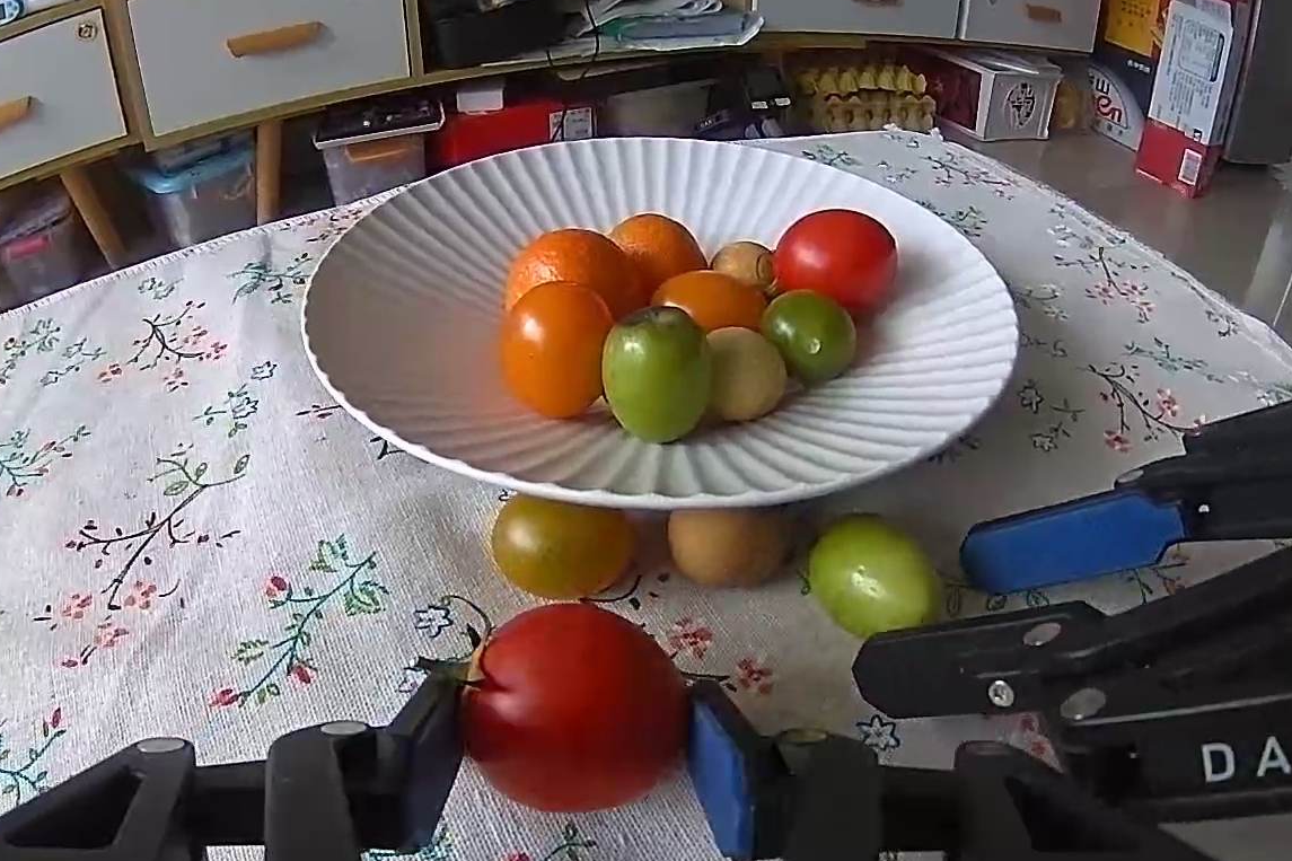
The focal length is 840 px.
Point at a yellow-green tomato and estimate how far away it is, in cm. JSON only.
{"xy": [562, 545], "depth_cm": 18.8}
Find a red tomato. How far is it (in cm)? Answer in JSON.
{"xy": [577, 706], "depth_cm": 13.3}
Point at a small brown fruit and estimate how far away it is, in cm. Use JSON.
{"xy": [729, 545], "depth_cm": 19.0}
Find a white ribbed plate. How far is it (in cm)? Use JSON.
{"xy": [396, 317], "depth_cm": 24.8}
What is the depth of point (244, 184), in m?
1.085
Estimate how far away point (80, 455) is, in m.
0.243
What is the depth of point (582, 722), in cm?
13.3
